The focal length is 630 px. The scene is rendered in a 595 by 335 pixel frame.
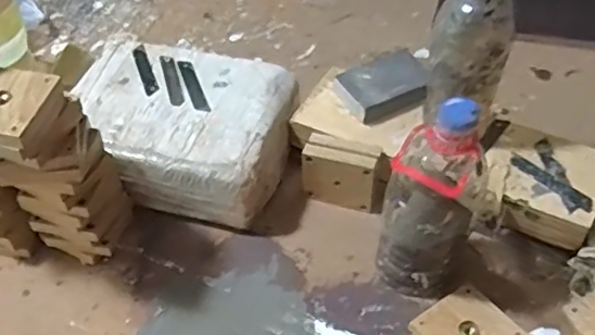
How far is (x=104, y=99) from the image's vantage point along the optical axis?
771 mm

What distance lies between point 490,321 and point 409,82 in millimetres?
290

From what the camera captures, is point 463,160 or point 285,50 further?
point 285,50

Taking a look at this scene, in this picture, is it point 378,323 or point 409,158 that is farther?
point 378,323

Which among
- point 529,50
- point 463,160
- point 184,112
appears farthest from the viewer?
point 529,50

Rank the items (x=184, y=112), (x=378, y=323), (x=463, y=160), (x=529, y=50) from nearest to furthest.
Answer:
(x=463, y=160)
(x=378, y=323)
(x=184, y=112)
(x=529, y=50)

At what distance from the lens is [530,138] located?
0.751 m

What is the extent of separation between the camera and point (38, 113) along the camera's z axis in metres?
0.540

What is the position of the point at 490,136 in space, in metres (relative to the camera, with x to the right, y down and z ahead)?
(0.212, -0.032, 0.752)

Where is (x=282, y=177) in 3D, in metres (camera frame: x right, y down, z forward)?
(-0.021, 0.014, 0.810)

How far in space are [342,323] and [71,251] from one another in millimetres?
326

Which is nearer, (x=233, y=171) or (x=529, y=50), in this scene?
(x=233, y=171)

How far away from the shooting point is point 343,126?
769 mm

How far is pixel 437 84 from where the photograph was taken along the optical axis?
2.266 feet

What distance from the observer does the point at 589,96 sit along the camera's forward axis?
2.964 feet

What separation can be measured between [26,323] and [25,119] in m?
0.259

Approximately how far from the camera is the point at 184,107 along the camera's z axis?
0.755 metres

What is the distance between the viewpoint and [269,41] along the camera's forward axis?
99.6 cm

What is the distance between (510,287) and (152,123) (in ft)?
1.443

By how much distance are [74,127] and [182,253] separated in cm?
20.6

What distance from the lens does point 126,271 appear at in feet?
2.354

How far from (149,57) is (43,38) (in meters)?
0.308

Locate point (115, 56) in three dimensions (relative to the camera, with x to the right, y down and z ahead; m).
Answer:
(-0.237, -0.143, 0.816)
